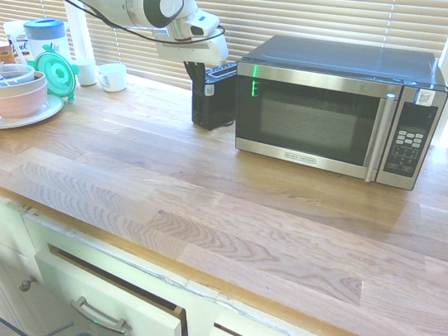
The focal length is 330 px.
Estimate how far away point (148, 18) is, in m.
0.631
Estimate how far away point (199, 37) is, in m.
0.745
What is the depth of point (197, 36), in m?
0.738
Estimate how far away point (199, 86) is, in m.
0.879
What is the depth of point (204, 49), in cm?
77.4
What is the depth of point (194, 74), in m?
0.857
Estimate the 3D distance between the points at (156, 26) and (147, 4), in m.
0.046
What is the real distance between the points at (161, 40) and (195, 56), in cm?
9.8
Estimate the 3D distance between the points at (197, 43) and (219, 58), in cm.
6.3
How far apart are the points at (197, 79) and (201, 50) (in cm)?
9.8
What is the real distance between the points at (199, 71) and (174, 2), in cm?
21.5
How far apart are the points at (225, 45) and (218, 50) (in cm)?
2.9
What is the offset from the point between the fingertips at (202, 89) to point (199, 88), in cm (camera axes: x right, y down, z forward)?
-0.8, -0.2, -1.4
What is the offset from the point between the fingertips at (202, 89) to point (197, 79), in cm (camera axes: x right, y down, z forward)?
-1.0, -2.3, -3.5
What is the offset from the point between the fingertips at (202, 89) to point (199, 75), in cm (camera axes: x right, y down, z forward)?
-0.5, -3.0, -4.6
